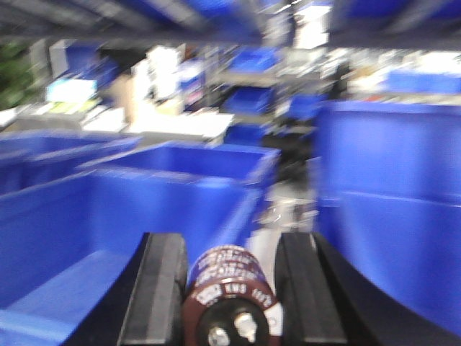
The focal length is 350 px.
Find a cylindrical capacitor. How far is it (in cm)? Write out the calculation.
Location: (231, 308)
Opposite edges: (188, 295), (274, 295)
Span in pixels = 274 - 188 = 86 px
True span ~ 2.4 cm
Depth = focal length * true span / span in pixels = 350 * 2.4 / 86 = 9.8 cm
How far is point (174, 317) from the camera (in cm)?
8.5
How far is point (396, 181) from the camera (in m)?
0.589
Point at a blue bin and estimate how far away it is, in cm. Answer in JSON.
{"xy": [73, 230], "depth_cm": 61.4}
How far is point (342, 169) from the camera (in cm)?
60.5
